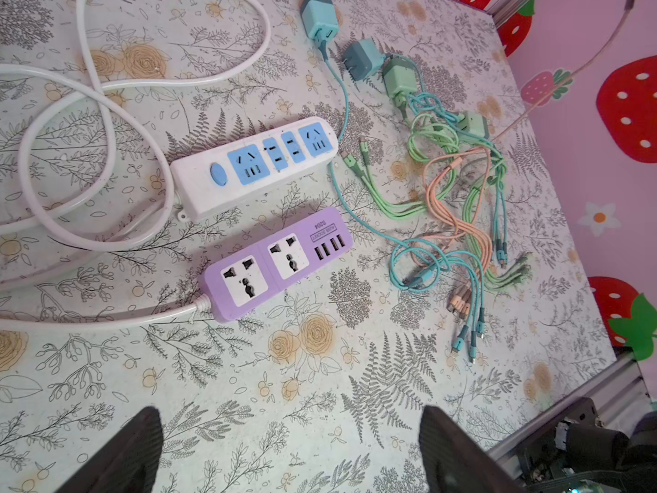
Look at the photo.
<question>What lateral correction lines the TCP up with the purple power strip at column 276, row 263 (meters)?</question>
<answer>Estimate: 0.012 metres to the left.</answer>
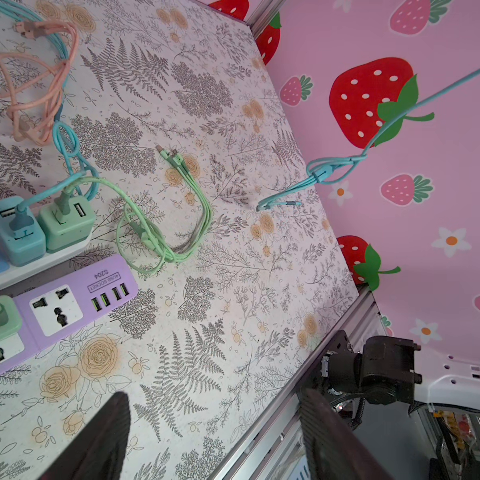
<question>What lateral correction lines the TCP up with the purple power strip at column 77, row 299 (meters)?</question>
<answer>Estimate: 0.132 metres to the left.</answer>
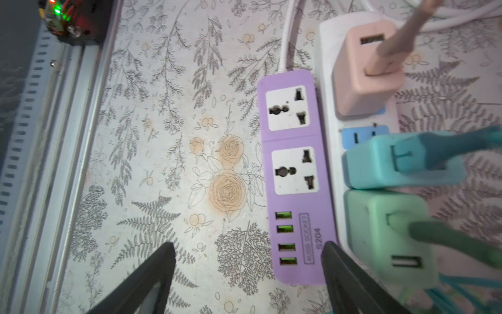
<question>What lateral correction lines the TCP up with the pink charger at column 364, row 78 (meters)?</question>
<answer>Estimate: 0.067 metres to the right.</answer>
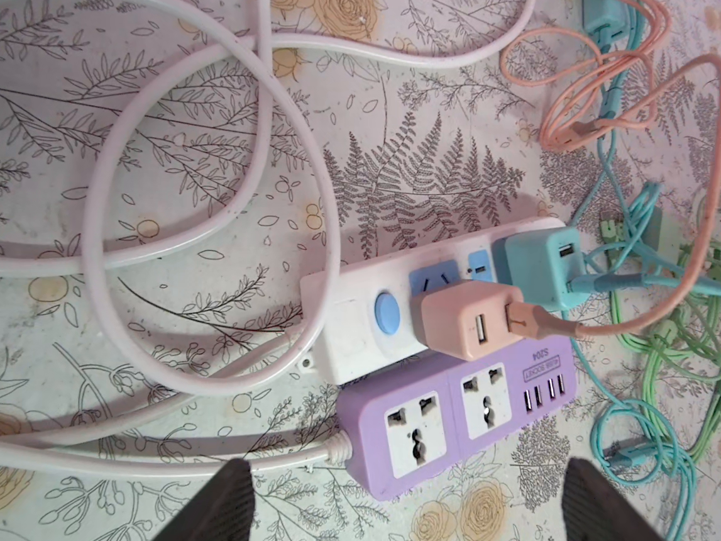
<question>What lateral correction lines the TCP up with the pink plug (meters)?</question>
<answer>Estimate: 0.025 metres to the right.</answer>
